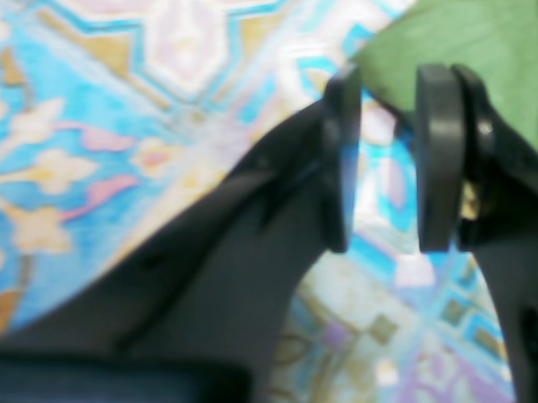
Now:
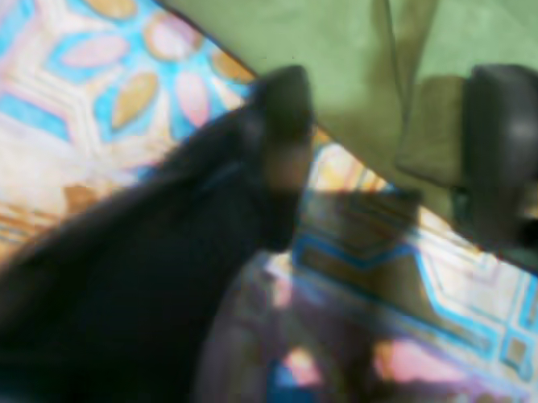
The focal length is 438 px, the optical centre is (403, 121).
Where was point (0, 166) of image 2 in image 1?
hidden
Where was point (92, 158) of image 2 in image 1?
hidden
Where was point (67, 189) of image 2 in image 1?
hidden
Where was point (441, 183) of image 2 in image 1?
out of view
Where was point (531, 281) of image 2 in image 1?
out of view
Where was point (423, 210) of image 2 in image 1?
out of view
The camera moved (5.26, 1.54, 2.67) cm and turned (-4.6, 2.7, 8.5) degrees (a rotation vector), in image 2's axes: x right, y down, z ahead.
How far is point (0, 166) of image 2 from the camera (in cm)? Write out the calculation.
Same point in image 1: hidden, so can't triangulate
Depth ≈ 11.5 cm
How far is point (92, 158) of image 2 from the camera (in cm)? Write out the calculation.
Same point in image 1: hidden, so can't triangulate
Depth ≈ 12.0 cm
